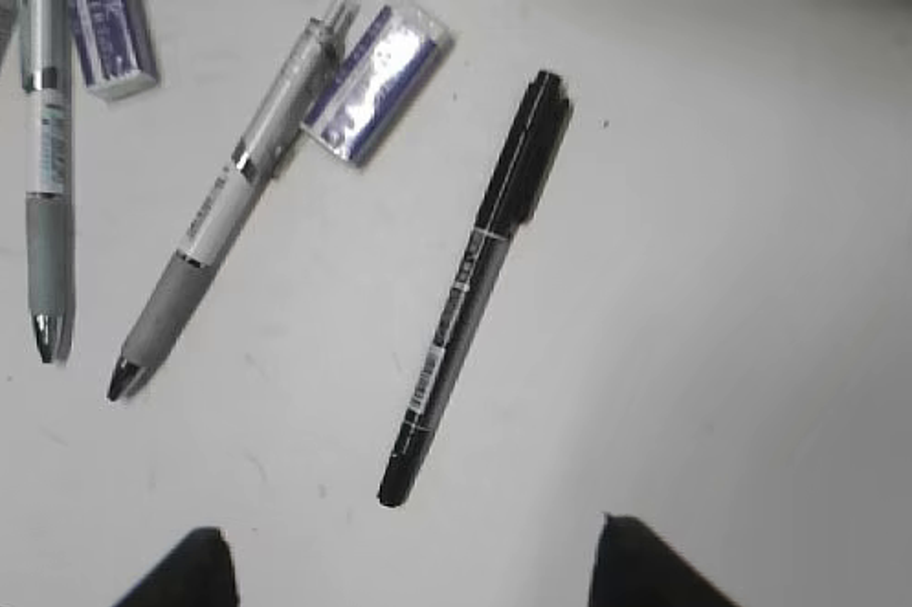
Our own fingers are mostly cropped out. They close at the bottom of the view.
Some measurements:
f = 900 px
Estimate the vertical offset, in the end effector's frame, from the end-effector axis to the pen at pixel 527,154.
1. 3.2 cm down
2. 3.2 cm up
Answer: 2
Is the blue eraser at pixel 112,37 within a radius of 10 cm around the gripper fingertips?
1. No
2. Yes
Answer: 1
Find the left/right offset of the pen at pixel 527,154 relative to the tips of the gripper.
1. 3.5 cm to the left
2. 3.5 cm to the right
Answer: 2
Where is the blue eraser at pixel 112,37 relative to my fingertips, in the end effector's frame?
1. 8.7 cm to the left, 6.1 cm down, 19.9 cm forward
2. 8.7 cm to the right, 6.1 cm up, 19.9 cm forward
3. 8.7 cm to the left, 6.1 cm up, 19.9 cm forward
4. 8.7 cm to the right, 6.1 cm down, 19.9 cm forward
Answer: 3
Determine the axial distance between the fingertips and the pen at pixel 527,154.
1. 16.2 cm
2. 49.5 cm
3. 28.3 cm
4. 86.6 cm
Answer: 1
